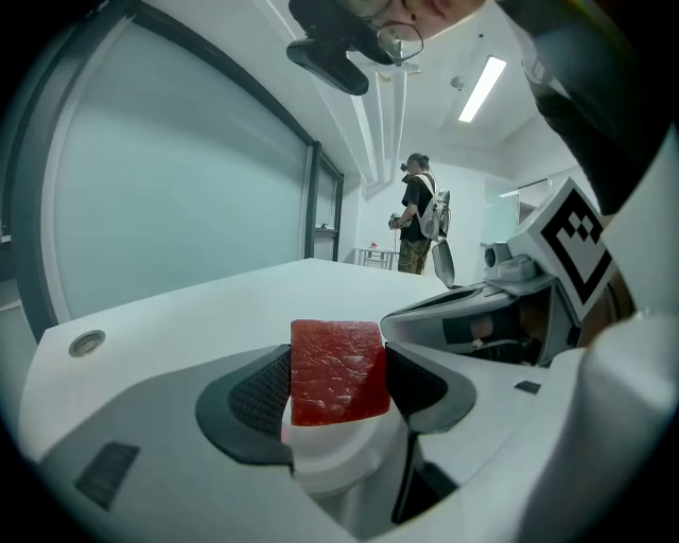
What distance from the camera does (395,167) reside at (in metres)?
2.074

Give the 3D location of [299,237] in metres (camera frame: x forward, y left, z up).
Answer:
(1.441, 0.365, 0.315)

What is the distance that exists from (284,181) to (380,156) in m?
1.447

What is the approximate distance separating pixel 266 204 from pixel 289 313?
948 mm

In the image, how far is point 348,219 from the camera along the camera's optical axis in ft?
7.159

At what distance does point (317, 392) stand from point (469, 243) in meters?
3.571

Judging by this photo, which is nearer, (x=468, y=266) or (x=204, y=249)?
(x=204, y=249)

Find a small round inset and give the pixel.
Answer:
(87, 342)

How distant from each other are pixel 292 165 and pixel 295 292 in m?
1.187

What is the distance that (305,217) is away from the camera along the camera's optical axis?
55.61 inches

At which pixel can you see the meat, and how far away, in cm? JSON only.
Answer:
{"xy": [337, 371], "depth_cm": 8.1}

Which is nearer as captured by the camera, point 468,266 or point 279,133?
point 279,133

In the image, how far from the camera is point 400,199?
2729 mm

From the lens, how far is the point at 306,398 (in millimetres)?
73

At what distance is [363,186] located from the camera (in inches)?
93.77

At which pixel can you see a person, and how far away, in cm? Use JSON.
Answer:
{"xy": [414, 227], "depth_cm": 126.7}

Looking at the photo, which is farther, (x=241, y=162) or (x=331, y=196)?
(x=331, y=196)

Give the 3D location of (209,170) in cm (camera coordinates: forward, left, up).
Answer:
(53.5, 58.4, 45.6)

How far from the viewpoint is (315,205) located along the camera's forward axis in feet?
4.624

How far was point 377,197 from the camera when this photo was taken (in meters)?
2.828
